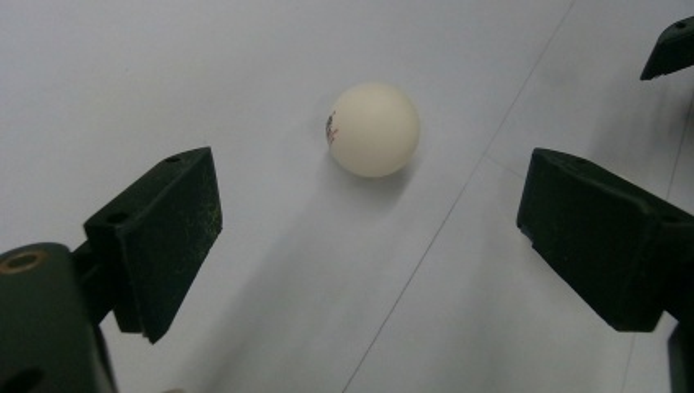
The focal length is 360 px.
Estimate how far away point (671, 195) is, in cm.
18.7
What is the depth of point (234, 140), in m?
0.17
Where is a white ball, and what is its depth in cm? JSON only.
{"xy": [372, 126], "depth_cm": 13.6}
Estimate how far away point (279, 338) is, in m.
0.13
